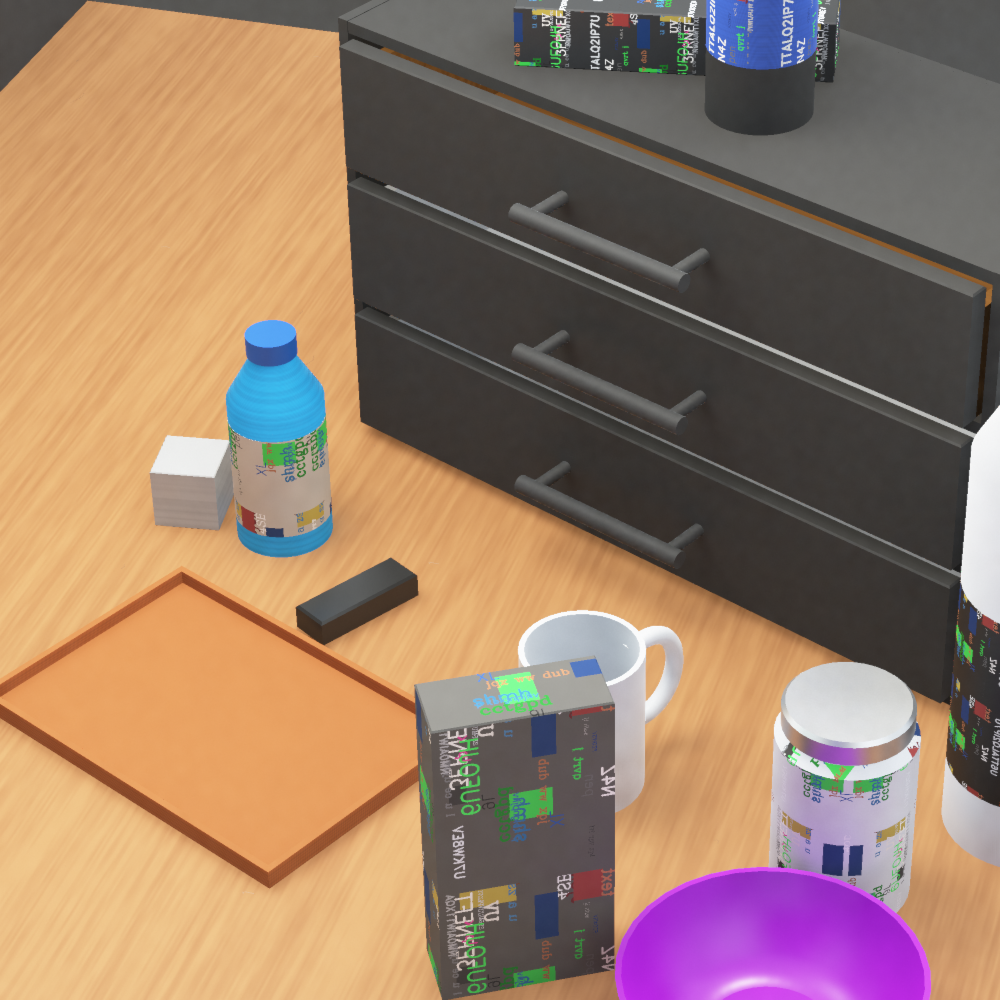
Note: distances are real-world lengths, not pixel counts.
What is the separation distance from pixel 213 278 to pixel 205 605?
14.79 inches

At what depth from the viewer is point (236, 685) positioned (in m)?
1.716

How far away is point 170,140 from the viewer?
224.8 centimetres

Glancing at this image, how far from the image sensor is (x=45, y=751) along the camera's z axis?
167.7 cm

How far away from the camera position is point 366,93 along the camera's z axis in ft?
5.812

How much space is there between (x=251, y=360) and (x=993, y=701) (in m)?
0.491

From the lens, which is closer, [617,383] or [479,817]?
[479,817]

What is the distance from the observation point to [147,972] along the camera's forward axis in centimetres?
153.4

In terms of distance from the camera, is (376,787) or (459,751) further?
(376,787)

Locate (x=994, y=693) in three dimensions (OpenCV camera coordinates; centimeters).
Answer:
(24.8, 9.7, 152.5)

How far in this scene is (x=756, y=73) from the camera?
1.628 metres

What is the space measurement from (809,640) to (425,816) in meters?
0.353

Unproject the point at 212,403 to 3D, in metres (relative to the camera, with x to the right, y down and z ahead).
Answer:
(-0.185, -0.062, 1.959)

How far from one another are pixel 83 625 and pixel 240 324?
1.099ft

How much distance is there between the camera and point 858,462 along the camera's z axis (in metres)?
1.637

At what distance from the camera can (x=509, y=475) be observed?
72.61 inches

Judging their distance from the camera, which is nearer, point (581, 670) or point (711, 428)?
point (581, 670)

